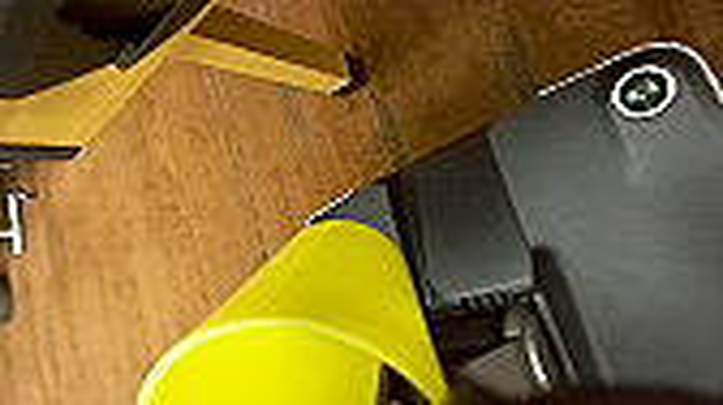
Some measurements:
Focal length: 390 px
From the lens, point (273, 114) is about 123.6 cm away.
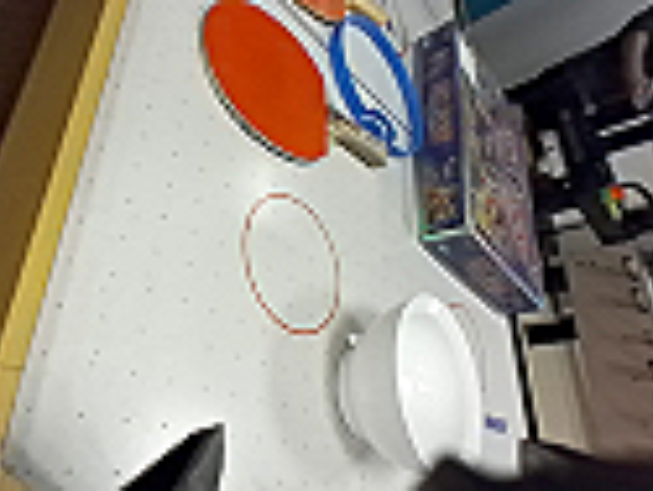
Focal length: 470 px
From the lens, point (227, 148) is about 37.8 cm away.
